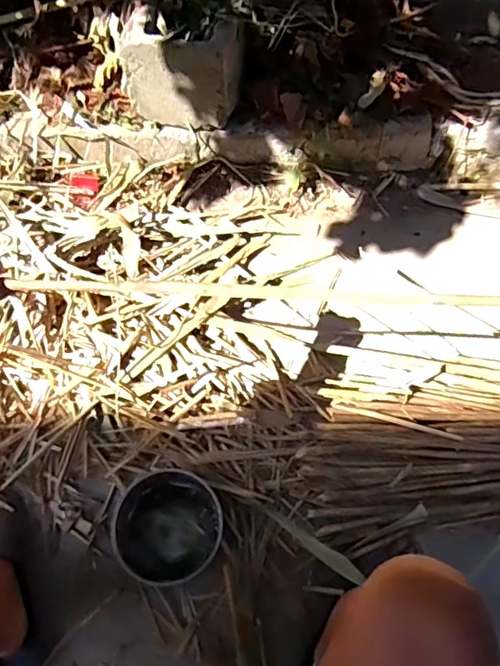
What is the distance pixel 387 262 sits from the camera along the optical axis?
3.513 ft

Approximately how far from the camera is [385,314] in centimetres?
102.0

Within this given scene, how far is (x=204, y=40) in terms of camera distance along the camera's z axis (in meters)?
0.982

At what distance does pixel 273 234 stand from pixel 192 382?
387mm

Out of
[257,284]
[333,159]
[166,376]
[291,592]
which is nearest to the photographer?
[291,592]

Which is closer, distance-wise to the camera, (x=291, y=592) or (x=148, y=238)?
(x=291, y=592)

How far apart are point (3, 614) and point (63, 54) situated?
110.9 centimetres

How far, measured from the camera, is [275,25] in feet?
3.528

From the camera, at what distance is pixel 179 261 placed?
102.0 centimetres

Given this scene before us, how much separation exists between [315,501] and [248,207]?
2.056 ft

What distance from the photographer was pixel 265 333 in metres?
1.009

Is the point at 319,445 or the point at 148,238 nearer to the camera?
the point at 319,445

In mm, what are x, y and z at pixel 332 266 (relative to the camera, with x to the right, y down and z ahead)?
(169, -136, 1073)

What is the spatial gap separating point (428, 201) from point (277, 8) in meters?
0.510

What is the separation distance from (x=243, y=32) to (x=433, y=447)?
2.890 ft

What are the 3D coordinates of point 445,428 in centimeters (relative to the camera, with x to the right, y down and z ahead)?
(31.8, 15.6, 85.5)

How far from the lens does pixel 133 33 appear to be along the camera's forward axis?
3.223ft

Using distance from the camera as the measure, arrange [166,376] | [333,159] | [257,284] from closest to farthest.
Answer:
[166,376], [257,284], [333,159]

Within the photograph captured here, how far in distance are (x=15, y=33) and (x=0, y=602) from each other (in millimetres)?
1201

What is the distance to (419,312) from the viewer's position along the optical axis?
1017mm

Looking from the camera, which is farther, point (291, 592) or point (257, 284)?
point (257, 284)

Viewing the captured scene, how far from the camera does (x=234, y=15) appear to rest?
1003 mm

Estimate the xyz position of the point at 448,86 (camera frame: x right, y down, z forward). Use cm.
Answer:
(41.5, -51.5, 109.5)
